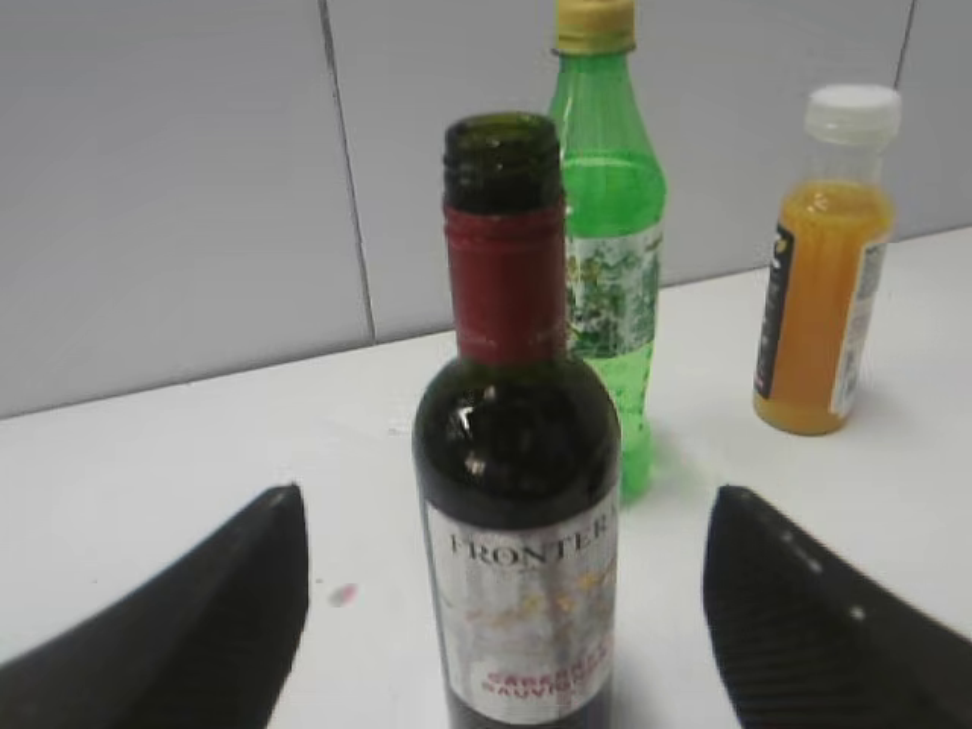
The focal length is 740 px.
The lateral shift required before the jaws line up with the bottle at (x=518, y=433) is 0.4 centimeters to the right.
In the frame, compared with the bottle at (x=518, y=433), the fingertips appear lower.
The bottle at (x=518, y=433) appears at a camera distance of 18.5 centimeters.
